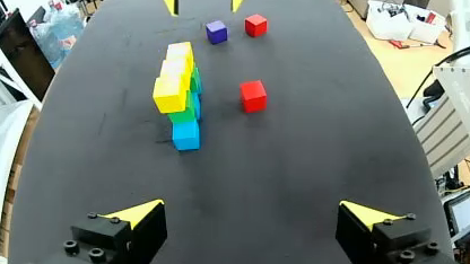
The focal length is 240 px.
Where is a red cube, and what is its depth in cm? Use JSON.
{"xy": [253, 93], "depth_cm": 32.7}
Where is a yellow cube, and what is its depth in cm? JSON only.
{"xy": [170, 95], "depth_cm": 25.0}
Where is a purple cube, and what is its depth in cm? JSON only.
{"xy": [218, 33], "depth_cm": 41.7}
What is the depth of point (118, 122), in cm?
33.5
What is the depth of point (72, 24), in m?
1.51
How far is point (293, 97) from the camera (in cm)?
36.1
